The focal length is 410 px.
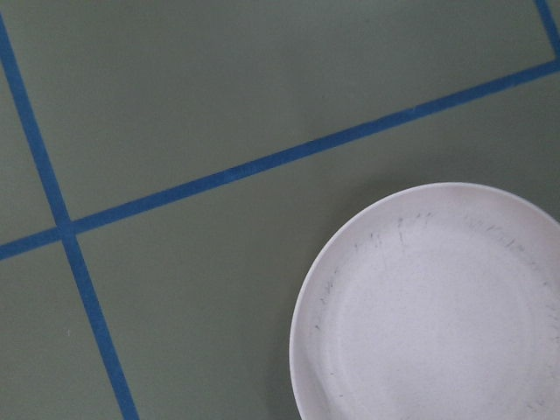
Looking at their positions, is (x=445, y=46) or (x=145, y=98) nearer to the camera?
(x=145, y=98)

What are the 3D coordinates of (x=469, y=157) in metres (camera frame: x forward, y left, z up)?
(0.309, -0.143, 0.042)

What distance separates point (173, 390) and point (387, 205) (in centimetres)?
19.5

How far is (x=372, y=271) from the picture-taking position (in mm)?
293

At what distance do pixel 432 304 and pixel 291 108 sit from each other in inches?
6.92

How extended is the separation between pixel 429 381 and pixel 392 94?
0.693 ft

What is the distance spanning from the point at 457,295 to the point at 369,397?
97 mm

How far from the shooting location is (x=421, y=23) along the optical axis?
1.020 ft

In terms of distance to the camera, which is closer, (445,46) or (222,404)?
(222,404)

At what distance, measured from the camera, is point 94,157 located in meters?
0.284

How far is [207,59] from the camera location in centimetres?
29.5

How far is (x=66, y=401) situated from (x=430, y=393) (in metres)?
0.253

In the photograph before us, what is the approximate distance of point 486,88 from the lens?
1.026ft

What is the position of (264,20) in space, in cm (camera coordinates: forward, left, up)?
(30.0, 1.2, 14.2)

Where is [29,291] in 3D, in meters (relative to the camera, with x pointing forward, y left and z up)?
(0.276, 0.171, -0.054)

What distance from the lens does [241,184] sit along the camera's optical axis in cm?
29.2

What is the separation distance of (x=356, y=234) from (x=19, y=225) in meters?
0.231

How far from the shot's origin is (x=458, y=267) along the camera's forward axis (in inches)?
11.72

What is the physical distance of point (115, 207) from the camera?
0.284 meters

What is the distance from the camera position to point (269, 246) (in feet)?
0.958

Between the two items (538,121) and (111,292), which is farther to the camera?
(538,121)
